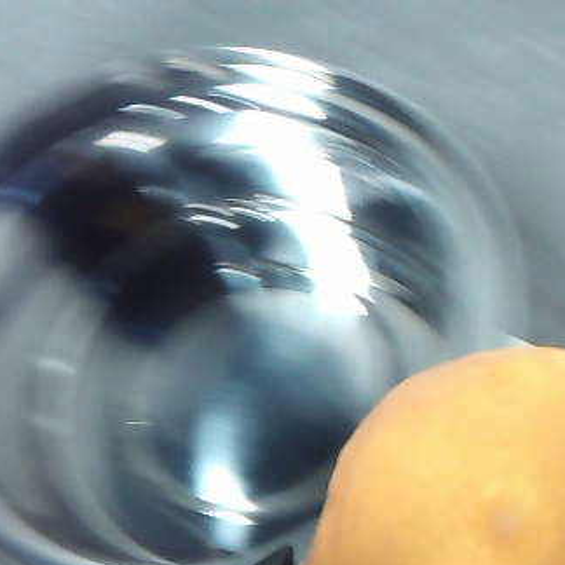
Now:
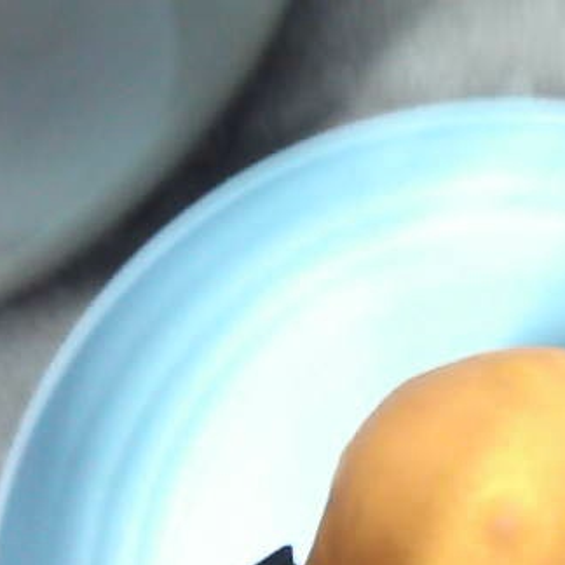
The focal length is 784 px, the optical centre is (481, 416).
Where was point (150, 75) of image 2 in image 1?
hidden
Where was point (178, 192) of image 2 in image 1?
hidden
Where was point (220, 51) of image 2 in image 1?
hidden
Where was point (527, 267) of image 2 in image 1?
out of view
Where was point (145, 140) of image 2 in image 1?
hidden
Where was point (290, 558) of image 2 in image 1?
on the gripper
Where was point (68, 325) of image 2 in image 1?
out of view
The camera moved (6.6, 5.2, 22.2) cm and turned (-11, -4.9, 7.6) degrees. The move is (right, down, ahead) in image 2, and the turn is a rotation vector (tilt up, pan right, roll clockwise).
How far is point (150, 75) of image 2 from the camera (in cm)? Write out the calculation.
Match in image 1: hidden, so can't triangulate
Estimated depth: about 15.7 cm
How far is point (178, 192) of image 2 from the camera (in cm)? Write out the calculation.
Match in image 1: hidden, so can't triangulate
Estimated depth: about 18.4 cm
